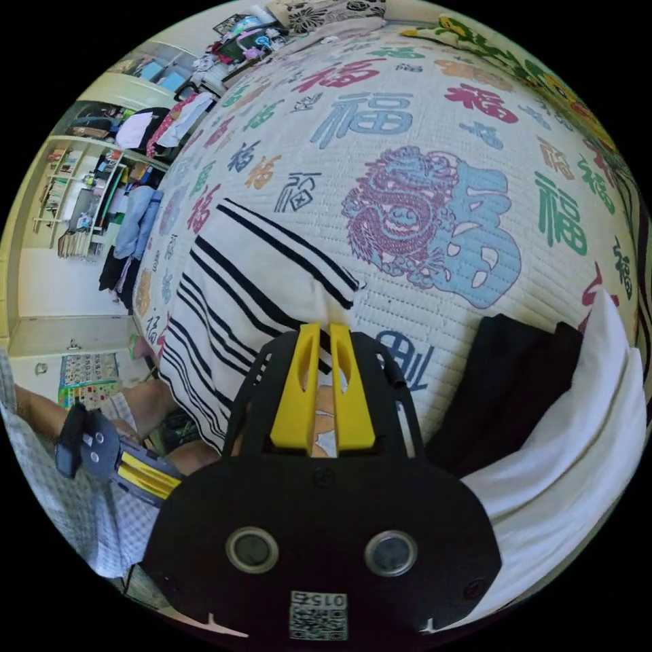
Prompt: Which sits in front relative to the camera, pixel <400, 179> or pixel <341, 425>?
Response: pixel <341, 425>

Prompt: camera to pixel <163, 308> distance pls
Report lengths in centimeters.
Response: 35.0 cm

Prompt: What's the camera's distance to pixel <337, 204>? Report lengths in centimeters.
Response: 17.0 cm

Prompt: what is distance of pixel <292, 408> to the camera
Report lengths in centimeters.
Response: 7.0 cm

Prompt: Pixel <473, 200> is how far from the camera? Report lengths in centimeters.
Response: 12.0 cm

Prompt: Depth estimate for pixel <458, 197>, please. Report lengths in centimeters.
Response: 12.6 cm

